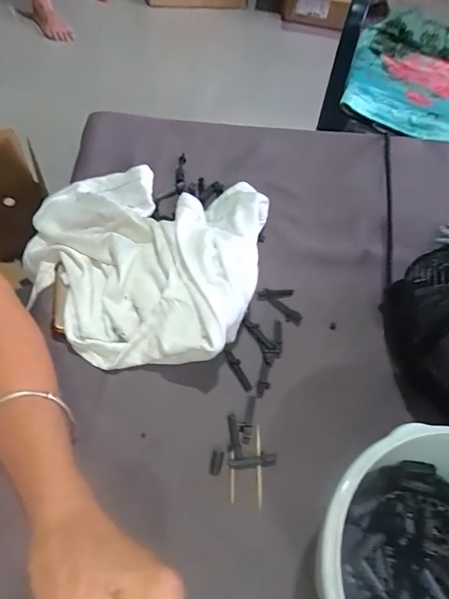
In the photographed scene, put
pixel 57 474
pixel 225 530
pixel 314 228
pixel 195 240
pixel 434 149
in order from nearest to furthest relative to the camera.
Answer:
pixel 57 474, pixel 225 530, pixel 195 240, pixel 314 228, pixel 434 149

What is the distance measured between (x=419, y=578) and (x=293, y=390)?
15.9 centimetres

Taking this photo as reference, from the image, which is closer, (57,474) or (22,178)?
(57,474)

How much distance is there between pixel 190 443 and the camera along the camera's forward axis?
0.310 metres

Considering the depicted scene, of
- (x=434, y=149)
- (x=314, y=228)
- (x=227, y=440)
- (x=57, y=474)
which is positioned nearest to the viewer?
(x=57, y=474)

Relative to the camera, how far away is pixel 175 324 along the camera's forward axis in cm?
32.6

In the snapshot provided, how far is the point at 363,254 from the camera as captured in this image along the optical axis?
0.418 m

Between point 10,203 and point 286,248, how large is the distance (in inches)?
28.55

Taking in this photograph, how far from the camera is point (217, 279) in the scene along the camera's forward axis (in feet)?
1.114

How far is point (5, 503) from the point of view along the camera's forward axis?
0.915ft

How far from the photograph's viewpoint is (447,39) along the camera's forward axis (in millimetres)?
903

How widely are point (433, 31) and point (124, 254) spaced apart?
89.7cm

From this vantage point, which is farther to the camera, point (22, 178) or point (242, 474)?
point (22, 178)

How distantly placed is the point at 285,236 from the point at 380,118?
22.64 inches

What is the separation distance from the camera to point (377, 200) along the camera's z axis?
45.0 cm

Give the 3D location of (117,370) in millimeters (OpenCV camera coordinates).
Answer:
(-86, 60, 339)

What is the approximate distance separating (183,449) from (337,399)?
0.439 ft

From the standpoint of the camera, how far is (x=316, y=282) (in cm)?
40.2

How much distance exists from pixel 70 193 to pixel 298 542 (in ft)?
1.257

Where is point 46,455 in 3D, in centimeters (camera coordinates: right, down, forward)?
(-10.6, 9.4, 24.5)

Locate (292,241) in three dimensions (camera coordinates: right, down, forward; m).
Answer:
(0.070, -0.057, 0.434)

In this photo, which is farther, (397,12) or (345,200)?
(397,12)

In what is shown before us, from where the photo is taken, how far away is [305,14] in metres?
1.602
